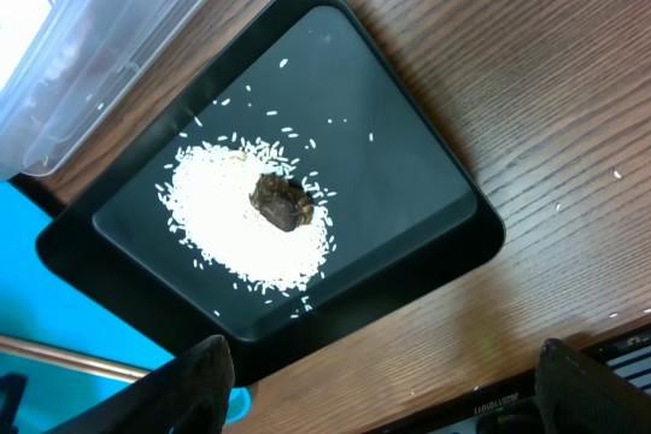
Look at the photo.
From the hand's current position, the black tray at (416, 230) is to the right.
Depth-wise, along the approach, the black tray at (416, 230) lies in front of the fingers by 18 centimeters.
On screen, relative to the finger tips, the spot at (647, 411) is lower.
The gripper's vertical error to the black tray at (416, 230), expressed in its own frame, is 6 centimeters down.
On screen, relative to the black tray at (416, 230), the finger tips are lower.
